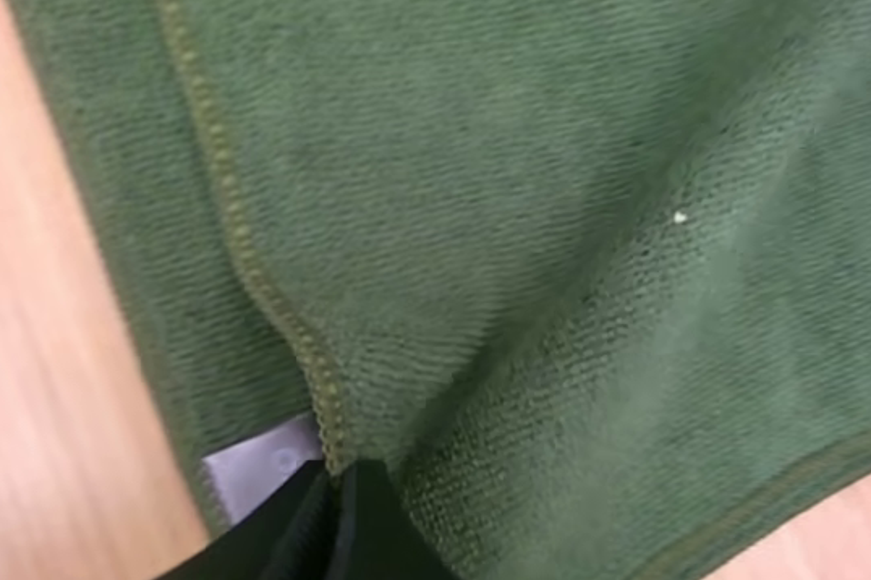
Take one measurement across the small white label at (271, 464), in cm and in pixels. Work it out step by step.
Real size ~ 2.5 cm
Opposite edges: (214, 493), (320, 440)
Size in pixels = sqrt((320 - 214)**2 + (493 - 440)**2) = 119 px
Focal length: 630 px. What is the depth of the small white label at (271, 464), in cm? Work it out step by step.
Distance from the camera = focal length * real size / size in pixels = 630 * 2.5 / 119 = 13.2 cm
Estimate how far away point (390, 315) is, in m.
0.151
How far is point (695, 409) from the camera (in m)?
0.173
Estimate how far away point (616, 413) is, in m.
0.160
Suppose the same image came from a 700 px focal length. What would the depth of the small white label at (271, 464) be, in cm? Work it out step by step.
Distance from the camera = focal length * real size / size in pixels = 700 * 2.5 / 119 = 14.7 cm
